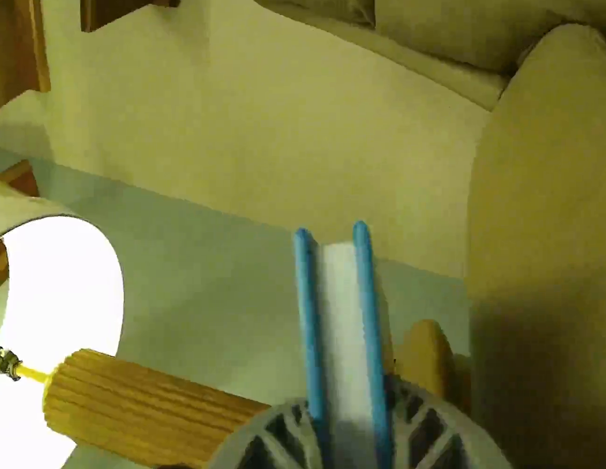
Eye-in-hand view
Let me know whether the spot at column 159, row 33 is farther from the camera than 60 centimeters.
Yes.
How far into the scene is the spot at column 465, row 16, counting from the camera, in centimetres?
The camera's distance to the spot at column 465, row 16 comes out to 40.6 centimeters.
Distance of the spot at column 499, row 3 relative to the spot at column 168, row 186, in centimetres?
The direct distance between the spot at column 168, row 186 and the spot at column 499, row 3 works out to 124.6 centimeters.
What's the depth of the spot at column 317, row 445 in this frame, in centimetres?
Measured from the camera, the spot at column 317, row 445 is 9.3 centimeters away.
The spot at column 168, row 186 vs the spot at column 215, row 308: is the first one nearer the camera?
No.
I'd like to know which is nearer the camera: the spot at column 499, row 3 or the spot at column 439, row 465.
Looking at the spot at column 499, row 3 and the spot at column 439, row 465, the camera sits closer to the spot at column 439, row 465.
